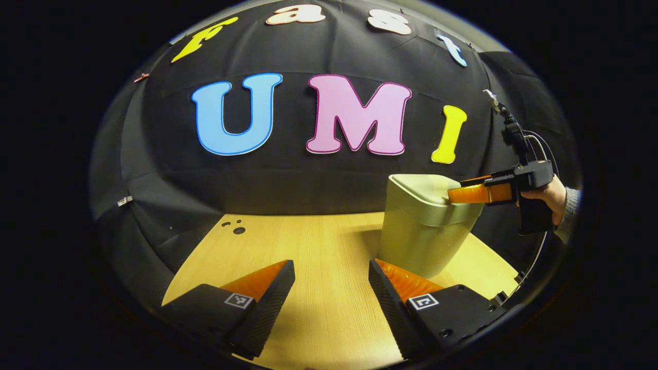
- How far does the camera sit from the surface at (321,206)? A rough figure will do.
- approximately 66 cm
- Distance, the surface at (289,308) to the surface at (441,222)? A rough figure will do.
- approximately 39 cm
- What is the depth value of the surface at (289,308)? A rough figure will do.
- approximately 28 cm
- What distance separates the surface at (310,287) from the camera? A rough figure will do.
- approximately 36 cm
